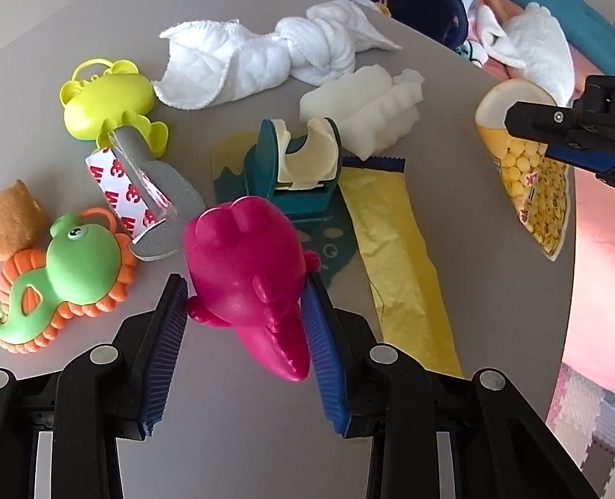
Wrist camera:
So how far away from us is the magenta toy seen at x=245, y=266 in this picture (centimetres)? 9.9
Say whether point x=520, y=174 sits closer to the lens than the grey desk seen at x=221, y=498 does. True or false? false
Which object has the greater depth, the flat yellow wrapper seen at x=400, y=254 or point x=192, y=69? point x=192, y=69
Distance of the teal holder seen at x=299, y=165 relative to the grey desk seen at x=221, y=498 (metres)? 0.152
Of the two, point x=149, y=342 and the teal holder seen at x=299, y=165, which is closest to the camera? point x=149, y=342
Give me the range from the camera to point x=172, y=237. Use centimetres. 12.3
